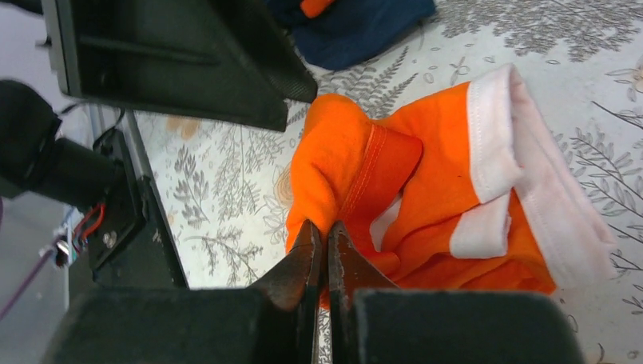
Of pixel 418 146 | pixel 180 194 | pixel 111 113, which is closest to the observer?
pixel 418 146

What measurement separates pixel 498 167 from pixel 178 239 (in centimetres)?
24.9

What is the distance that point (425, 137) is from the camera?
0.538 feet

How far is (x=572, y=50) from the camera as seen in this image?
0.175m

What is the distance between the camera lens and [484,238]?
0.399 ft

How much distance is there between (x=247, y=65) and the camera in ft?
0.442

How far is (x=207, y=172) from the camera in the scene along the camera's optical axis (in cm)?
30.5

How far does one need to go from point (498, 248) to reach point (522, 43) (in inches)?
5.32

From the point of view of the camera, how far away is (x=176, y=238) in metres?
0.288

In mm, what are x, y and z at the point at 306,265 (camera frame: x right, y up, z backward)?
(-4, -23, -95)

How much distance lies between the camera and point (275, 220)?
235 mm

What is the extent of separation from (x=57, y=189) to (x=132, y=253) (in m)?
0.103

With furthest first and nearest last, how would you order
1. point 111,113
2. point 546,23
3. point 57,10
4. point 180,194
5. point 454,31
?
1. point 111,113
2. point 180,194
3. point 454,31
4. point 546,23
5. point 57,10

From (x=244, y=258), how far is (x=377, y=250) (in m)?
0.106

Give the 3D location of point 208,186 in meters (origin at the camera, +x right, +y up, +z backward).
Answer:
(-0.096, -0.004, -0.295)

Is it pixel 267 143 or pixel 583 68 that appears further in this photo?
pixel 267 143

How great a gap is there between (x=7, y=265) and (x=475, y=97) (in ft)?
1.939

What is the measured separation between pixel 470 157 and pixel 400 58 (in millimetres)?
126

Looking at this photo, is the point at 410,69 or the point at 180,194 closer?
the point at 410,69

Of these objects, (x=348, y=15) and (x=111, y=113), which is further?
(x=111, y=113)

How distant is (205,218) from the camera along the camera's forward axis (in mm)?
278

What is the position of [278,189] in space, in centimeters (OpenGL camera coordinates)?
(-3.1, -0.5, -24.7)

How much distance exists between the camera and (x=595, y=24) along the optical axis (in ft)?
0.573
